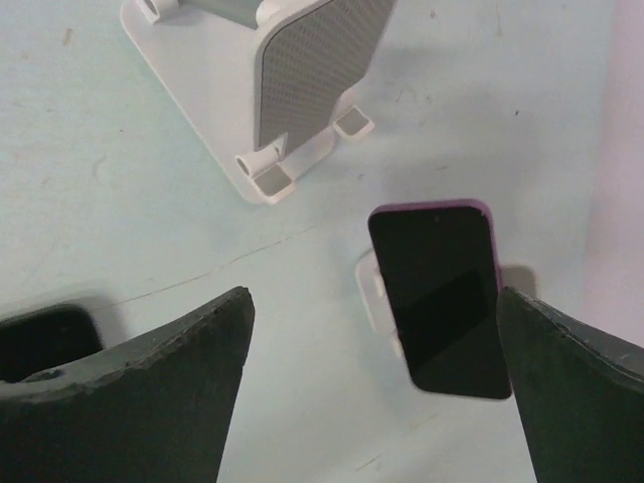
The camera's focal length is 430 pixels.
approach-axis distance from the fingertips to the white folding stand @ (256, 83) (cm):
3.6
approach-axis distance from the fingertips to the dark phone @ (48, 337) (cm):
0.7
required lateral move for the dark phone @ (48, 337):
left
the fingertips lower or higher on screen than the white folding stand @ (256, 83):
lower
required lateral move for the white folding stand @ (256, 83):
left
